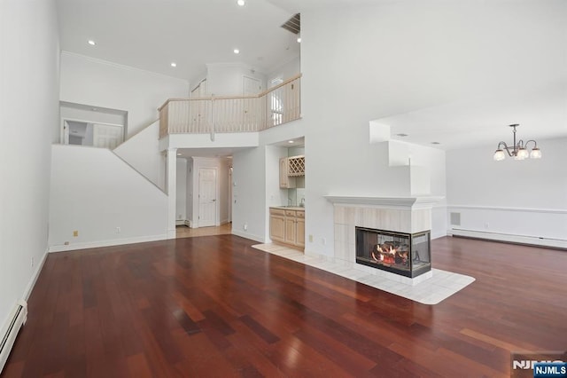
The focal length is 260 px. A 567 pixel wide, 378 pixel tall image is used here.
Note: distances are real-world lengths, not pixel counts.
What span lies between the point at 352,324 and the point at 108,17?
7991mm

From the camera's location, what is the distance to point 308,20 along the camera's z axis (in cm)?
539

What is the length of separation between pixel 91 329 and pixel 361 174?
4039 millimetres

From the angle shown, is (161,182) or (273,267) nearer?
(273,267)

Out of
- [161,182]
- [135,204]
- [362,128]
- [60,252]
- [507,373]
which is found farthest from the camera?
[161,182]

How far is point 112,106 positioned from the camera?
832 cm

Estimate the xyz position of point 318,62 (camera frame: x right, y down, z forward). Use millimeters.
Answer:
(691, -2494, 5109)

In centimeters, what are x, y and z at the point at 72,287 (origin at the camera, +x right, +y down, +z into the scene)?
(-294, 136, 360)

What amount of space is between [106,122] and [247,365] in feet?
31.5

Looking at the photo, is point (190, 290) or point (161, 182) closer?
point (190, 290)

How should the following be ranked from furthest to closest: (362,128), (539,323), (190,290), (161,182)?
(161,182), (362,128), (190,290), (539,323)

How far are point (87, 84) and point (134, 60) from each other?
156cm

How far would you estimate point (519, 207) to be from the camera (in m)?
6.30

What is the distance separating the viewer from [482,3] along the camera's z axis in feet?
9.91

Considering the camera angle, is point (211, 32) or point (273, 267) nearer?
point (273, 267)

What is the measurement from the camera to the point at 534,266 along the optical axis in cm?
445

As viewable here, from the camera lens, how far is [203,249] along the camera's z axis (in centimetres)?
579

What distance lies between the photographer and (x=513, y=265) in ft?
14.8

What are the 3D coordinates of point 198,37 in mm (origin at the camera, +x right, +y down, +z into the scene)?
(-2291, -4048, 6930)

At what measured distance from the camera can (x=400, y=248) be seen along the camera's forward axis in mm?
3918

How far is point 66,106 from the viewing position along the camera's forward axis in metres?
7.95

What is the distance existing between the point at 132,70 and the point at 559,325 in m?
11.2

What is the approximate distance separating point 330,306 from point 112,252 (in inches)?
193
